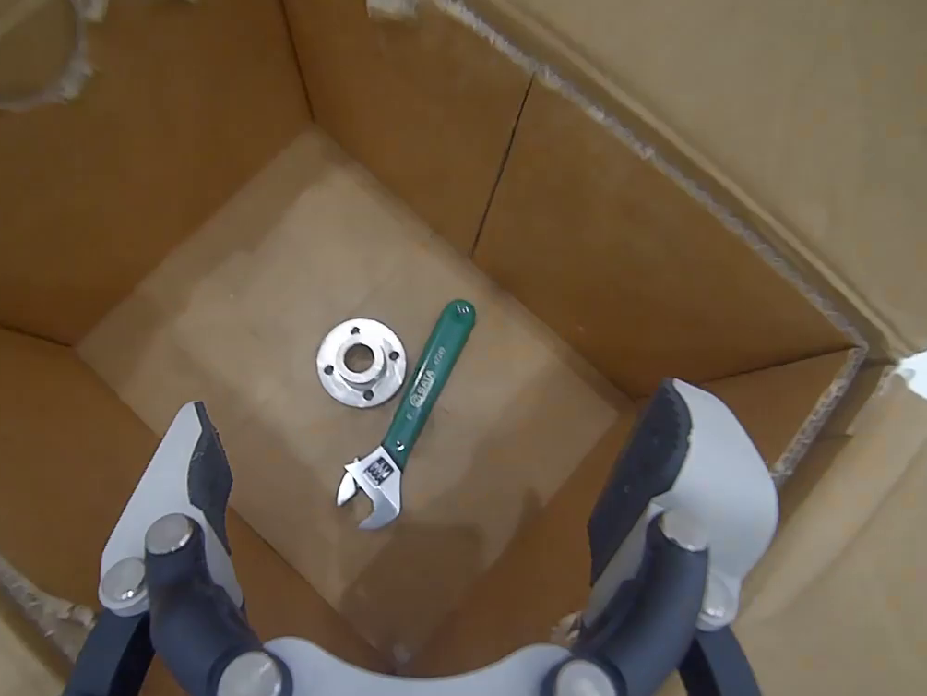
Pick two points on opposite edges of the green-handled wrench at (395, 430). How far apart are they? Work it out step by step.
Actual span ~ 13.0 cm
Endpoints: (369, 499), (444, 306)
Apparent span = sqrt((444 - 369)**2 + (499 - 306)**2) = 207 px
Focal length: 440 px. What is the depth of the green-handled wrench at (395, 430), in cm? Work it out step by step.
Depth = focal length * actual span / apparent span = 440 * 13.0 / 207 = 27.6 cm
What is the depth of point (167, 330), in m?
0.288
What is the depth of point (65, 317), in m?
0.261
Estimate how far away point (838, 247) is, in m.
0.121
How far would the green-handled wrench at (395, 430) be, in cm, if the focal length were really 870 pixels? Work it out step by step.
Depth = focal length * actual span / apparent span = 870 * 13.0 / 207 = 54.6 cm
